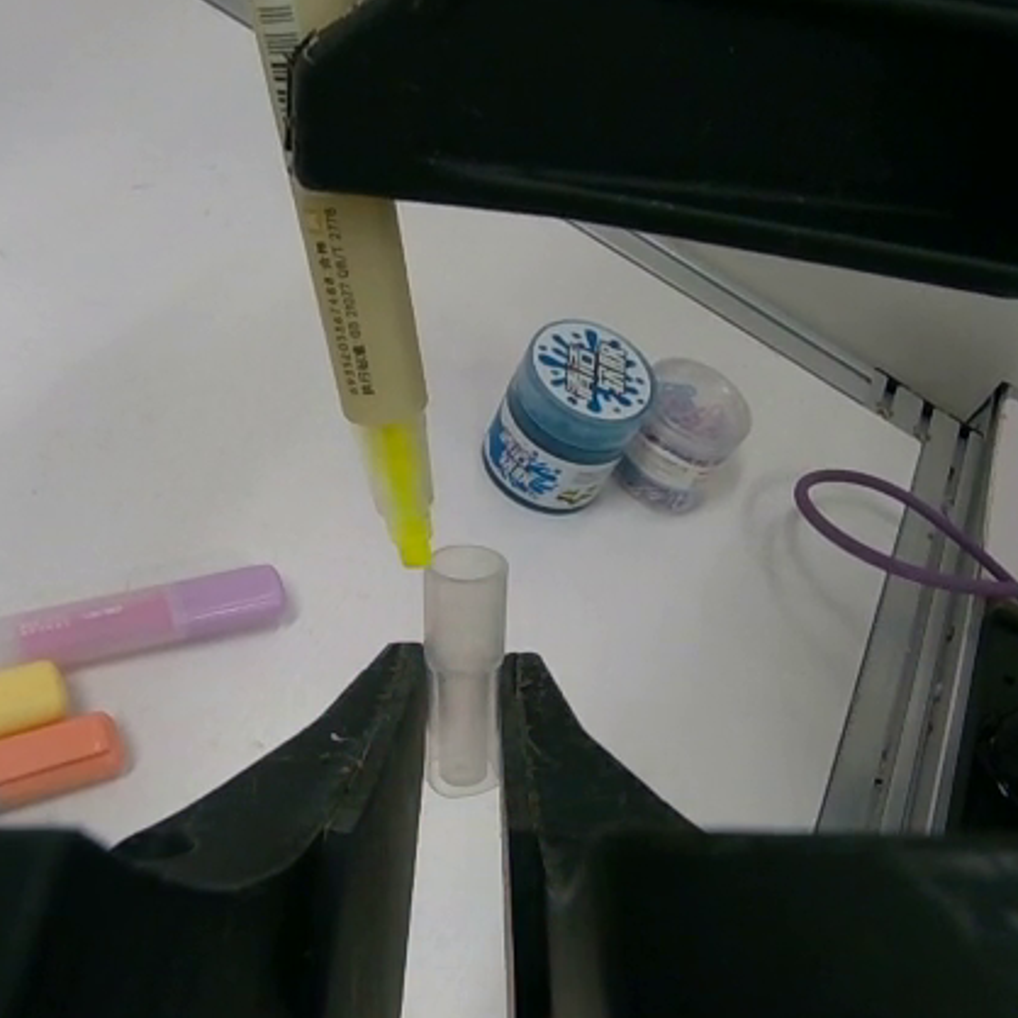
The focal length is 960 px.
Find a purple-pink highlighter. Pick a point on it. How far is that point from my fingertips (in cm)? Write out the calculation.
Where the fingertips would meet: at (459, 668), depth ≈ 14.9 cm
Purple-pink highlighter: at (237, 600), depth ≈ 37.5 cm
Ahead = object depth - fingertip depth = 37.5 - 14.9 = 22.6 cm
Right of the fingertips ≈ -9.6 cm
Down from the fingertips ≈ -0.1 cm
Total distance = √(ahead² + right² + down²) = √(22.6² + (-9.6)² + (-0.1)²) = 24.6 cm
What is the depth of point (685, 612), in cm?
46.6
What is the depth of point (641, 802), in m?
0.088
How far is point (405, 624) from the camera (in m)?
0.412
